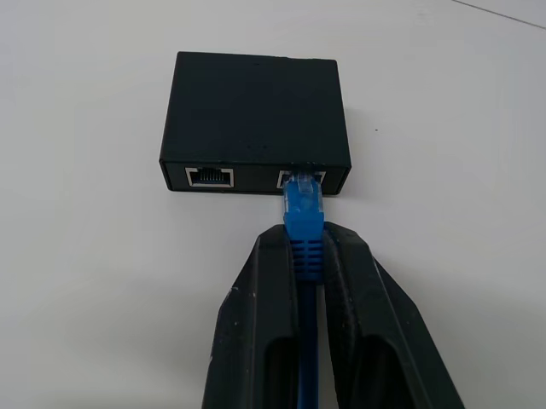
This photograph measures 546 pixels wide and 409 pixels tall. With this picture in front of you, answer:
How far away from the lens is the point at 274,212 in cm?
10.8

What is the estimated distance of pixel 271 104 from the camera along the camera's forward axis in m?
0.106

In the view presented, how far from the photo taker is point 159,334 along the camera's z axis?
90 millimetres

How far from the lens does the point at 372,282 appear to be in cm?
6.6

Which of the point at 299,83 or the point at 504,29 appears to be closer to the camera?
the point at 299,83

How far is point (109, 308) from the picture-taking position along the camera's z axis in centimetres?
9.2

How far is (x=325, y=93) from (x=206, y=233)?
59mm

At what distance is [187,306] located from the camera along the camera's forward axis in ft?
0.306

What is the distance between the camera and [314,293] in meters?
0.088

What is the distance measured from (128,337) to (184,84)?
7.7cm

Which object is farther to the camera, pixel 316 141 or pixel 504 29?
pixel 504 29

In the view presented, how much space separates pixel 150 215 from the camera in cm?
10.4

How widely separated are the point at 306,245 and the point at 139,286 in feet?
0.160

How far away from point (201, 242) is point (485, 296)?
0.088 metres

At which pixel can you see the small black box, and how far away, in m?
(255, 118), 0.103 m

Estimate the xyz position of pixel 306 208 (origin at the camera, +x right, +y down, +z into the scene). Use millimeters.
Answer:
(10, 1, 91)

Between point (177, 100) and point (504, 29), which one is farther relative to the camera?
point (504, 29)

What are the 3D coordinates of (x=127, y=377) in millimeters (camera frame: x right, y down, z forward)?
(-36, 44, 85)

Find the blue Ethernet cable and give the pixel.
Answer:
(303,214)
